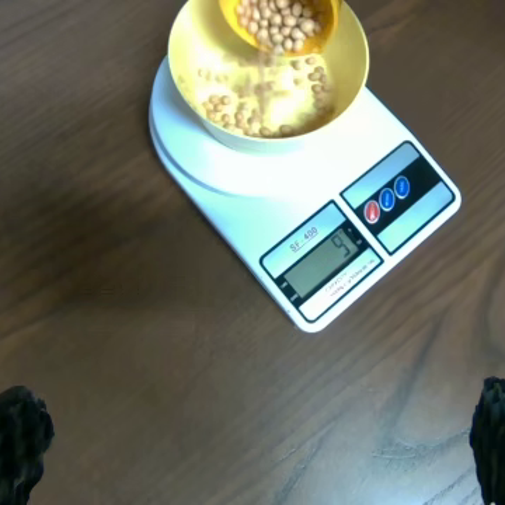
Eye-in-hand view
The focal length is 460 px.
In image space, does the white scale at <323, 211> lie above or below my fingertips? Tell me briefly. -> The white scale at <323, 211> appears above the fingertips in the 2D image.
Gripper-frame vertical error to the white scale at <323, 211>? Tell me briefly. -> Go 3.9 centimetres down.
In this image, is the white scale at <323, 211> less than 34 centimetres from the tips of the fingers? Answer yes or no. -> yes
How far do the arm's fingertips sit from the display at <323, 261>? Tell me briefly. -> 21.6 centimetres from the fingertips.
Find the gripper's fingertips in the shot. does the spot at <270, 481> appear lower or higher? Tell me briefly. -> In the shot, the spot at <270, 481> appears lower than the gripper's fingertips.
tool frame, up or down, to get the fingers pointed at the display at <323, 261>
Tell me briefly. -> Move down.
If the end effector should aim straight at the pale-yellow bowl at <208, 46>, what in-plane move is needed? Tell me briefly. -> Approximately 3.6 centimetres to the left and 6.2 centimetres up.
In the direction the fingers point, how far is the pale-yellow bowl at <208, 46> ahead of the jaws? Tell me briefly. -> 25.8 centimetres ahead.
